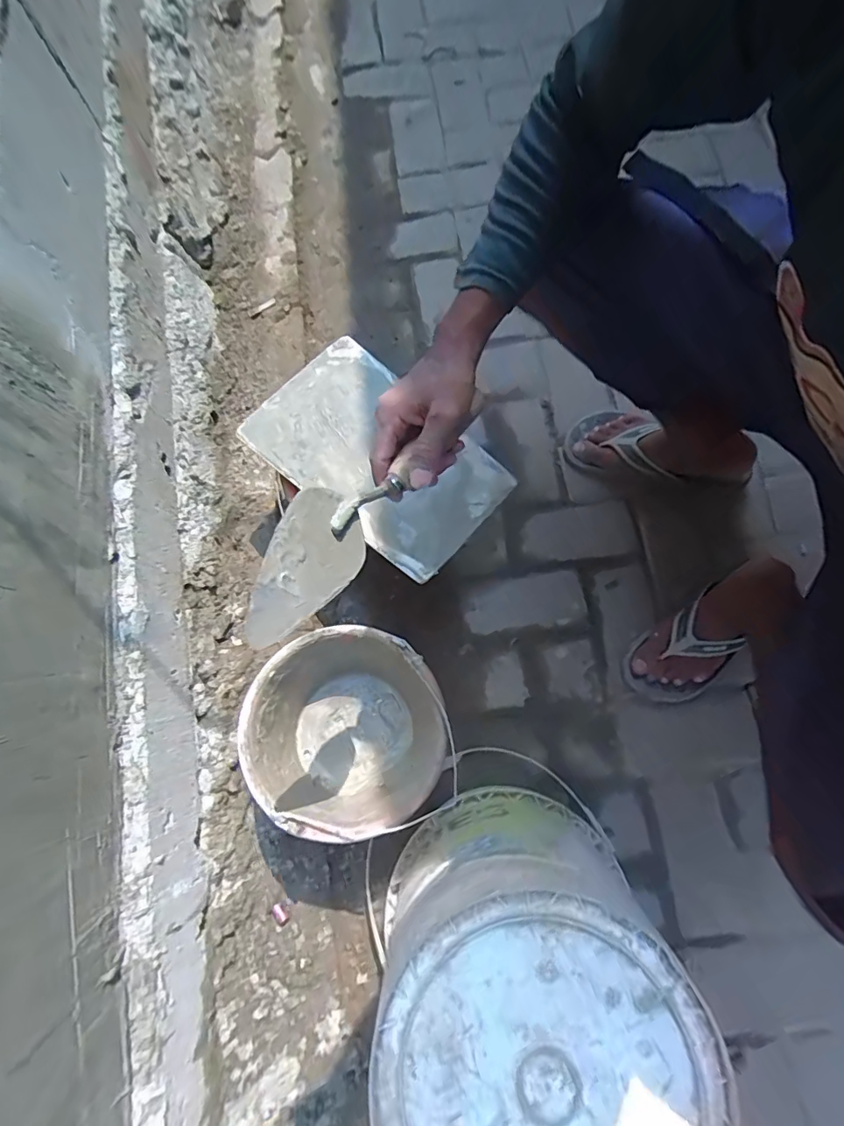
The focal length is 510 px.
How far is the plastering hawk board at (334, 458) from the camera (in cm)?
68.4
